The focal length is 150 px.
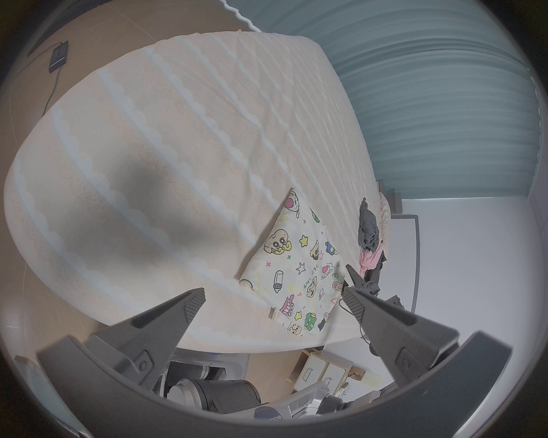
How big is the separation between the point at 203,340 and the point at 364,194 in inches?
39.11

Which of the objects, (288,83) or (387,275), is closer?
(288,83)

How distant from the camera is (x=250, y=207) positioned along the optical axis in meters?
0.23

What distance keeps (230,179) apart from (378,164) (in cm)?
189.0

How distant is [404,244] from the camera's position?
1.31 m

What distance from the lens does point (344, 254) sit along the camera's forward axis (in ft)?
1.75

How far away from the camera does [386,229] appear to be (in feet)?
4.01

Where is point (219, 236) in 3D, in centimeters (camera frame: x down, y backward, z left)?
(2.3, -18.7, 7.0)

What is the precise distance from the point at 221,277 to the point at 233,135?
8.18 inches

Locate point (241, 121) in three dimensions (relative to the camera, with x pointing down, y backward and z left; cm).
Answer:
(-16.0, -21.4, 5.1)

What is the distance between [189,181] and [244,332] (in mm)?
241

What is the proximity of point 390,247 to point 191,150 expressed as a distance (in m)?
1.95

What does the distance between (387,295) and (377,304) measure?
1710mm

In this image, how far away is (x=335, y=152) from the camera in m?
0.49

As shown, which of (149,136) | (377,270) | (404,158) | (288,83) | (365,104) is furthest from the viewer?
(404,158)

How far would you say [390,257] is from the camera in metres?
1.34

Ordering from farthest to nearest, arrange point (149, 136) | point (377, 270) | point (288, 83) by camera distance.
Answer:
1. point (377, 270)
2. point (288, 83)
3. point (149, 136)

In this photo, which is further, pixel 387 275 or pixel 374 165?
pixel 374 165

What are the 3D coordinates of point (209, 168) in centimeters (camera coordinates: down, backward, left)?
(-6.7, -17.9, 8.2)

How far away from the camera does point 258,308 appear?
0.738 ft

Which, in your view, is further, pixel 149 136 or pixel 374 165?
pixel 374 165

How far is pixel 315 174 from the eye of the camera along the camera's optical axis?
0.37m

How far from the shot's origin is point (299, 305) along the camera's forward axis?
0.887ft
